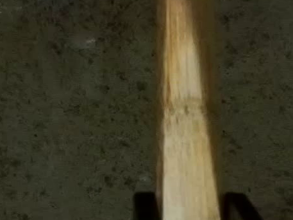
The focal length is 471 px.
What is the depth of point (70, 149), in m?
0.475
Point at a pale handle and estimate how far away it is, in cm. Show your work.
Location: (188, 151)
Endpoints: (158, 135), (212, 132)
Span in pixels = √((212 - 158)² + (135 - 132)²) = 54 px
Real span ≈ 2.0 cm
Depth = focal length × real span / span in pixels = 471 × 2.0 / 54 = 17.4 cm
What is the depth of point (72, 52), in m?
0.463
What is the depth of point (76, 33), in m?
0.461
